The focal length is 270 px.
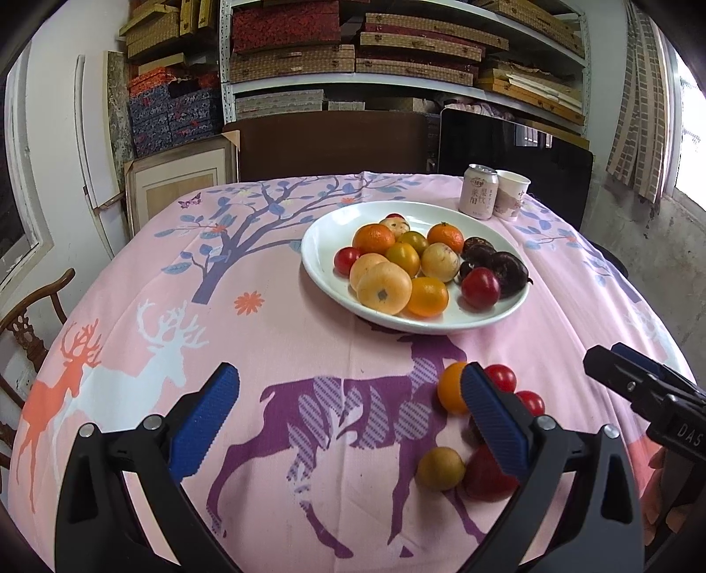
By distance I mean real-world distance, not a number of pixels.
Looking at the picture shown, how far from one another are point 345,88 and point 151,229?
108.0 centimetres

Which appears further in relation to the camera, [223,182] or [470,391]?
[223,182]

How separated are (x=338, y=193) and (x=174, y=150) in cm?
103.2

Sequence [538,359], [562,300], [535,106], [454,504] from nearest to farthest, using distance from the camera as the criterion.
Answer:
[454,504] → [538,359] → [562,300] → [535,106]

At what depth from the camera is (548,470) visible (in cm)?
4.3

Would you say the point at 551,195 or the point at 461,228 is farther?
the point at 551,195

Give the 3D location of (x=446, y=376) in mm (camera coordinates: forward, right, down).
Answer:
(167, 66, 58)

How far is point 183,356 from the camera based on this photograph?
0.208m

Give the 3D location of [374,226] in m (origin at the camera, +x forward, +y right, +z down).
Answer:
(0.288, 0.028, -0.069)

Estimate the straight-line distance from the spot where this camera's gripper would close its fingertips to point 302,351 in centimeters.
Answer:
9.8

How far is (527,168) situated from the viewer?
0.984 m

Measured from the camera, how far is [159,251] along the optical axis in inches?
13.42

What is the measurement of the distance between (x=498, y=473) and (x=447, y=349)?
12.4cm

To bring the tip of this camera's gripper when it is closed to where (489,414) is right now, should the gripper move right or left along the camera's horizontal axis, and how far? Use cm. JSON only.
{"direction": "right", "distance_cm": 5.1}

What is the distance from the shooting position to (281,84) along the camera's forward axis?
2.864ft

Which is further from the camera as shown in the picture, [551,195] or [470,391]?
[551,195]

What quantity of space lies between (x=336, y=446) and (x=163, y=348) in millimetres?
181

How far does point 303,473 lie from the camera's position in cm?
14.2

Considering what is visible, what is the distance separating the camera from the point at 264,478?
13.6cm

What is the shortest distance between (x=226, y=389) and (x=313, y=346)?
12.7cm

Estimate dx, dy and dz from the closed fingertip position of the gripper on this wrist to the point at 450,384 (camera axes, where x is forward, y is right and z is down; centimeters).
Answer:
(3.2, 6.7, 2.7)

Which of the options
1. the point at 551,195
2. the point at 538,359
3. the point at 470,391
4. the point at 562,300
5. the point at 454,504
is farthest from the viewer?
the point at 551,195

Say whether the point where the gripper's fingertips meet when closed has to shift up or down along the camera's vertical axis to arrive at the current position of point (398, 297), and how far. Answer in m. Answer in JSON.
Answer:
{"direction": "up", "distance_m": 0.029}

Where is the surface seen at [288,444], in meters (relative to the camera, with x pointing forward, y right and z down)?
(0.157, -0.040, 0.102)

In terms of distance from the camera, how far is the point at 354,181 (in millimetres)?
544

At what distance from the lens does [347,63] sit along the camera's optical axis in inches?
32.51

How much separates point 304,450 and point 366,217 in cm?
30.7
